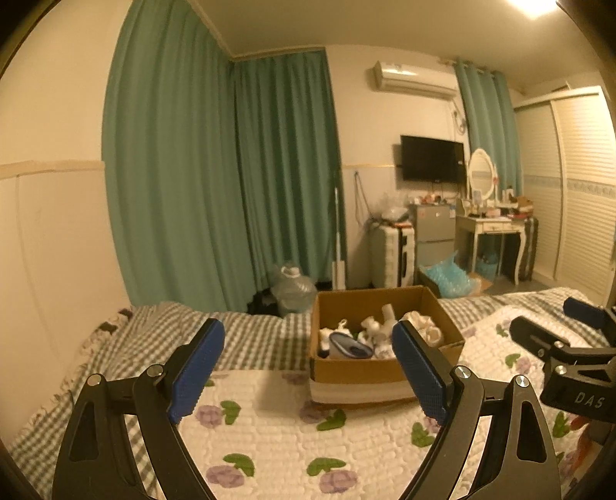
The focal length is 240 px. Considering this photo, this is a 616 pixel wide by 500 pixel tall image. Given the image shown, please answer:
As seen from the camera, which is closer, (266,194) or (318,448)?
(318,448)

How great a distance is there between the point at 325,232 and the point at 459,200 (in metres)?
1.307

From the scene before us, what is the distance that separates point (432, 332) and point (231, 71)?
7.824ft

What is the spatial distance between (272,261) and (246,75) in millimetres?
1784

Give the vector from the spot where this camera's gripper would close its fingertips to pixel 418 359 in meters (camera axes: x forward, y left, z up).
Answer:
(-0.051, -0.045, -0.006)

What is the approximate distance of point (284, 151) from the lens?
189.6 cm

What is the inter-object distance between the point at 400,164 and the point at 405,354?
210.7 cm

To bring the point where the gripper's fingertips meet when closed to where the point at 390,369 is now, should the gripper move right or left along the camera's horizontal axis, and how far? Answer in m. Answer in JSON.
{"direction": "right", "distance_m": 0.096}

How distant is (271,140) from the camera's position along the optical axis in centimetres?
188.0

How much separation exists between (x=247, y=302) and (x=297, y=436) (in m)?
1.660

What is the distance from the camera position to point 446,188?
186.1cm

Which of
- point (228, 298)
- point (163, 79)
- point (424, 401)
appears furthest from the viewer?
point (228, 298)

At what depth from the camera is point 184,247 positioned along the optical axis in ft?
3.338

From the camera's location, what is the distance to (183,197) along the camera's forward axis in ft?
3.334

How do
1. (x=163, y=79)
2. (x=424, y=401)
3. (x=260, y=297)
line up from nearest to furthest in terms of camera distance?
(x=424, y=401) < (x=163, y=79) < (x=260, y=297)

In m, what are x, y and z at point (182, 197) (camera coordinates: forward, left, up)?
(1.009, 0.593, 0.285)

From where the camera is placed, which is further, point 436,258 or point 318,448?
point 436,258

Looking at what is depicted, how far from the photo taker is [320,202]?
79.47 inches

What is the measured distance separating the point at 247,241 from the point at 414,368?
196.9 centimetres

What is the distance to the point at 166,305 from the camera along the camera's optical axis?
55.4 centimetres

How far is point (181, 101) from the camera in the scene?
2.959 ft

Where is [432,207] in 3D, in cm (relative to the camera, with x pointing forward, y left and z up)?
(160.7, -96.6, 37.4)

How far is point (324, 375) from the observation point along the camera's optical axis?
0.817 ft

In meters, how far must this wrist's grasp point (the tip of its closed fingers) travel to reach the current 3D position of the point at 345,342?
0.182

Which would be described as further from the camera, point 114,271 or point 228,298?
point 228,298

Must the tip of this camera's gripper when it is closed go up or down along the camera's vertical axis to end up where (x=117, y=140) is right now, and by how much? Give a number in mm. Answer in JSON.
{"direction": "up", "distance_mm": 420}

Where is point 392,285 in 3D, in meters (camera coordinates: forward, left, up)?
(1.743, -0.667, -0.223)
